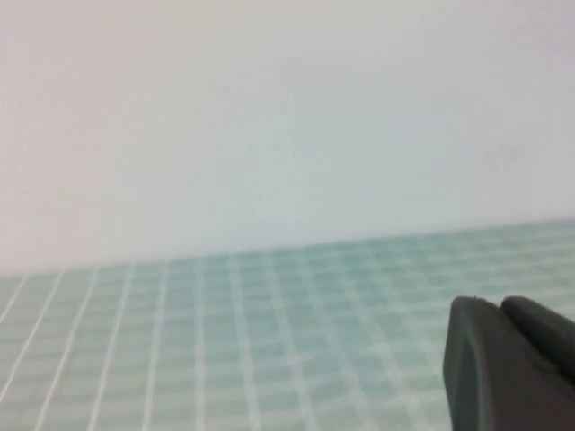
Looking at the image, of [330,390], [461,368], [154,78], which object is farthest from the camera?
[154,78]

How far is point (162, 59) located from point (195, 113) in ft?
0.218

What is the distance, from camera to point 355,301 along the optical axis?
0.584m

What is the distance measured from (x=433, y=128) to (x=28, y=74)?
0.460 metres

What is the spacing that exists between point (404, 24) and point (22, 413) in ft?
1.775

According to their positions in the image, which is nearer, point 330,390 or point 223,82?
point 330,390

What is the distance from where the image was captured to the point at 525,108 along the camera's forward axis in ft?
2.194

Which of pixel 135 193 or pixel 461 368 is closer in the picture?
pixel 461 368

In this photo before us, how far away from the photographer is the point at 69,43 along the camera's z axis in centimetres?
56.8

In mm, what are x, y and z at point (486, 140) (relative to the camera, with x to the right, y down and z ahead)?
(251, -102, 678)

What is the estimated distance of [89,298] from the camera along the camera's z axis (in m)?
0.621

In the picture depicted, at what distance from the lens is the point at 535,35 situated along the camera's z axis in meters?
0.635

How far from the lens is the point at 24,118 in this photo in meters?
0.593

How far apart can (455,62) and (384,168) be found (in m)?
0.146

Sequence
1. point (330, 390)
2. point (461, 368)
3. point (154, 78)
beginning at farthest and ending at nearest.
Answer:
point (154, 78) → point (330, 390) → point (461, 368)

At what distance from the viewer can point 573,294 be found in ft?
1.858

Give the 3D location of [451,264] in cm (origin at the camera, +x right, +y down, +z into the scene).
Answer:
(19.8, 4.9, 64.3)

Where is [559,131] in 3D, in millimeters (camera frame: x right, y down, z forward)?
(345, -115, 686)

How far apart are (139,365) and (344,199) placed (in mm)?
318

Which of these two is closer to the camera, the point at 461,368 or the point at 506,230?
the point at 461,368

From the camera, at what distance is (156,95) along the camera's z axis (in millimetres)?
601

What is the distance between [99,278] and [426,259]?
0.398m

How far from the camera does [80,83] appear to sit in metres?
0.585
